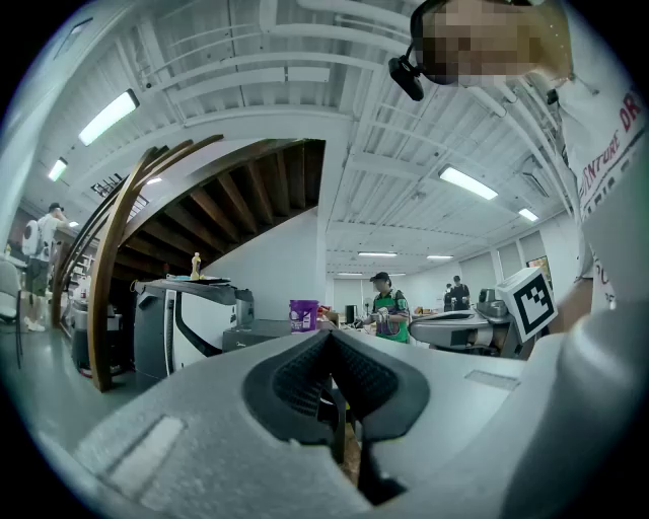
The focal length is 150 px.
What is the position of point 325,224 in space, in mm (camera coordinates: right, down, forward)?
(-28, -551, 2762)

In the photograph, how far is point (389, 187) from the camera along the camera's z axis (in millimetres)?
2112

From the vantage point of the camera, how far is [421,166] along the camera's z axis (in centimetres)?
163.5

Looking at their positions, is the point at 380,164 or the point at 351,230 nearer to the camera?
the point at 380,164

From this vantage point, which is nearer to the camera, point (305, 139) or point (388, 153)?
point (305, 139)

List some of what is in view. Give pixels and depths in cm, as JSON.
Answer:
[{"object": "bucket", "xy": [302, 314], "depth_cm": 75.7}]

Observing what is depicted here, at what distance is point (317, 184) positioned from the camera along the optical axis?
2.036 metres

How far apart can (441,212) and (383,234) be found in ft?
4.541

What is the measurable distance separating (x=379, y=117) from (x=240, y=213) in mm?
1769

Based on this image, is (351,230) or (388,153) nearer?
(388,153)

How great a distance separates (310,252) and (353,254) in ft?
7.861

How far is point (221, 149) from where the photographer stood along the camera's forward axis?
41.78 inches

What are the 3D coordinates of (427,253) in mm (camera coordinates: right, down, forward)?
(3264, -22, 4453)

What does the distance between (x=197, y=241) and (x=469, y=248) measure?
260.53 inches

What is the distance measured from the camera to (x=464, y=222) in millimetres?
2720

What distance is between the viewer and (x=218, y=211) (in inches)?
55.70

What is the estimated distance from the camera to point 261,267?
201.9 cm

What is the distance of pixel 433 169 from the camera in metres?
1.455
